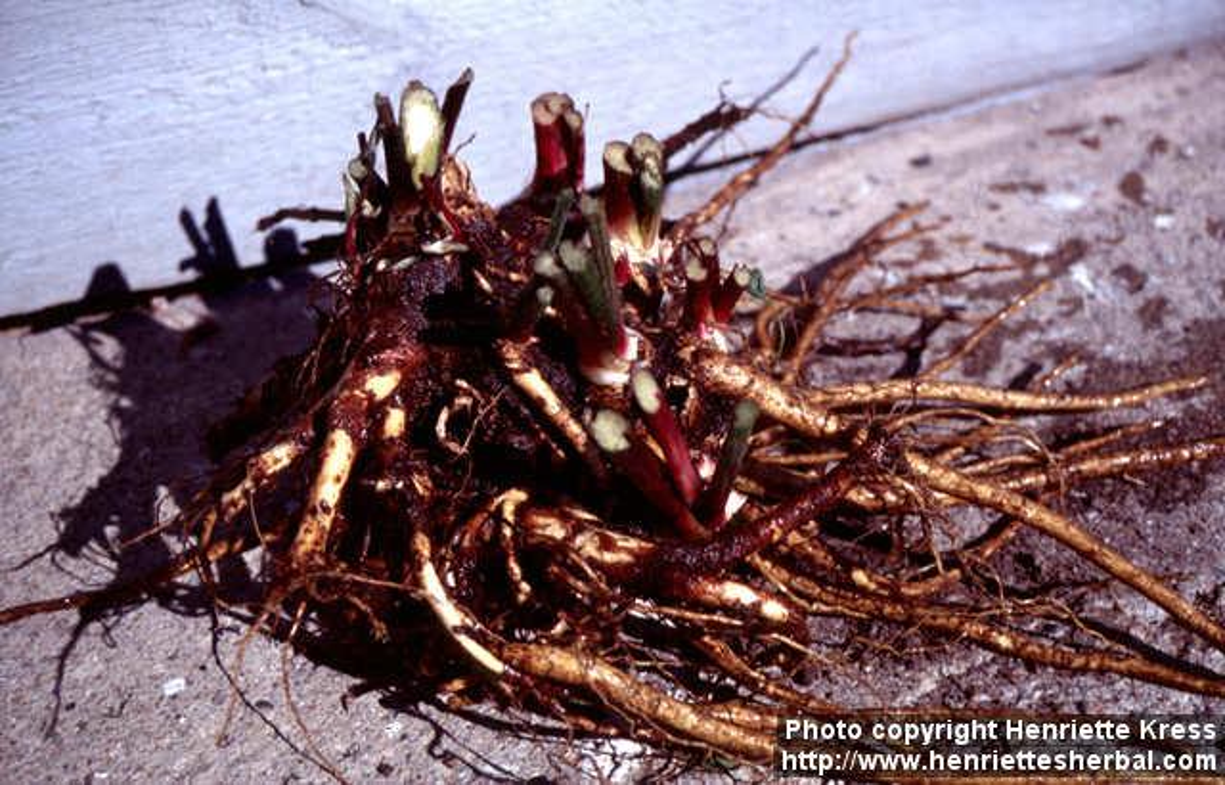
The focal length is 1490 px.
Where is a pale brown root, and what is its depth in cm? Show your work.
Location: (990, 395)
Endpoints: (799, 395), (1204, 383)
Apparent size = √((1204 - 799)² + (395 - 383)²) = 405 px
Actual size ≈ 14.0 cm
Depth = focal length × actual size / apparent size = 1490 × 14.0 / 405 = 51.5 cm
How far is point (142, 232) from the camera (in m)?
0.583
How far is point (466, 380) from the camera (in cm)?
48.0
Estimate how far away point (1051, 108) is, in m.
0.712
